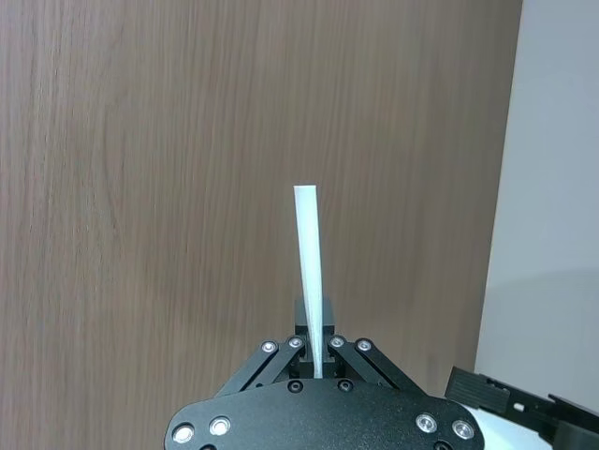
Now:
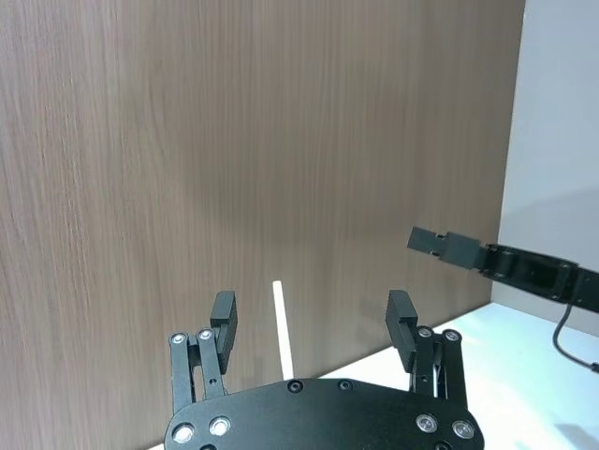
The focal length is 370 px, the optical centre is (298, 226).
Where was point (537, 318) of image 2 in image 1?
hidden
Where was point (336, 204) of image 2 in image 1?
[332, 286]
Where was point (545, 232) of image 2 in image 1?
[534, 313]
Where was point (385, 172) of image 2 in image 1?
[385, 246]
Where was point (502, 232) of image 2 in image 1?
[486, 308]
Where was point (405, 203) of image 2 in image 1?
[402, 281]
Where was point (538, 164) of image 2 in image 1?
[528, 240]
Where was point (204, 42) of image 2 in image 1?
[190, 72]
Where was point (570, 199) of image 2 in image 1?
[562, 280]
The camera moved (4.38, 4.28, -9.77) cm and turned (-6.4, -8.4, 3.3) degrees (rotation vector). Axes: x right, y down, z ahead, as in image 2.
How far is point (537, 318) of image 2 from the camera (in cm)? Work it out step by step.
In image 1: hidden, so can't triangulate
Depth ≈ 75.5 cm
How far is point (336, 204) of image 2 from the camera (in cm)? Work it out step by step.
In image 1: (332, 286)
Lens distortion: small
With the camera's turn undone = (332, 286) rotated by (6.4, 8.4, -3.3) degrees = (389, 241)
Disparity in x = 389 - 336 = 53 px
Pixels from centre = 389 - 298 = 91 px
Depth = (focal length × move right - pixels from centre × move ahead) / disparity = (370 × 4.38 - 91 × (-9.77)) / 53 = (1620.6 - (-889.07)) / 53 = 2509.67 / 53 = 47.4 cm
